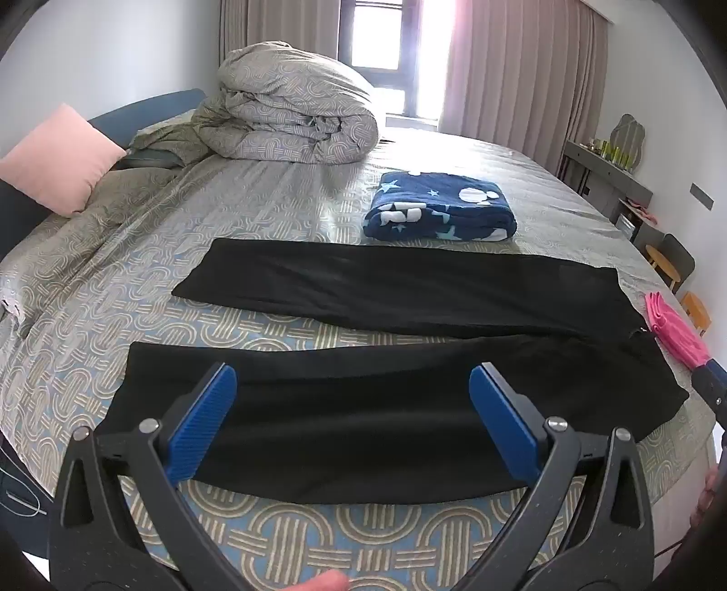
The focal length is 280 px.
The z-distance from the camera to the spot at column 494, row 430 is 8 cm.
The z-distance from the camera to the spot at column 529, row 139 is 178 cm.
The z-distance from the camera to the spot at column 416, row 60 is 173 cm.
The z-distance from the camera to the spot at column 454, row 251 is 43 cm.
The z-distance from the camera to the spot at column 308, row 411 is 23 cm.
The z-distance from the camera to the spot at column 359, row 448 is 20 cm.
